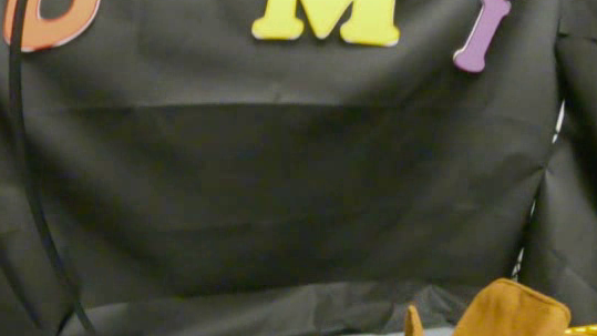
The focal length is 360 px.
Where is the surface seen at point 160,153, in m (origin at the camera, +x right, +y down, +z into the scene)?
(-0.306, -0.043, 0.749)

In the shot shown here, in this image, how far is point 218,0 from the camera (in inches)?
25.84

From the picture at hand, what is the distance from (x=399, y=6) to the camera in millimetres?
719

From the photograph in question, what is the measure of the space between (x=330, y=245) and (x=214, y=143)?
43.7 cm

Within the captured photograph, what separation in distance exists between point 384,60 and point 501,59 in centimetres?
33.4

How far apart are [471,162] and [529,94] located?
28.2 cm

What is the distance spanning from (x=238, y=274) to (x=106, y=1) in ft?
2.758

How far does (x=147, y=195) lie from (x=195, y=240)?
0.581ft

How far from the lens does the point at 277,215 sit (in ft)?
2.854

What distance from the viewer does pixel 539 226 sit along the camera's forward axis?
2.931 feet

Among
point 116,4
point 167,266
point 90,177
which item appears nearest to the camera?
point 116,4

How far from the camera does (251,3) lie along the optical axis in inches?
26.44

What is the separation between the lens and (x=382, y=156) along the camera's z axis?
0.859m

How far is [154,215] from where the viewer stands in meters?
0.802

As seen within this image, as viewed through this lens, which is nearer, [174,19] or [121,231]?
[174,19]

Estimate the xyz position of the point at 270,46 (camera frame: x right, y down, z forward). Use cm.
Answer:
(-6.5, -29.2, 71.5)

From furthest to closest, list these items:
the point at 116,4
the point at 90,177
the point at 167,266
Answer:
the point at 167,266, the point at 90,177, the point at 116,4

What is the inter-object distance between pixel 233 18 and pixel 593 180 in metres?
0.994

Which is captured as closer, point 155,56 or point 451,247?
point 155,56

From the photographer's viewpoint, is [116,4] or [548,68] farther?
[548,68]

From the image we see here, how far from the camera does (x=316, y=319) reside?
0.971m

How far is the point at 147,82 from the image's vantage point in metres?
0.686

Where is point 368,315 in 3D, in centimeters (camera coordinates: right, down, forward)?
(20.4, 50.6, 98.8)
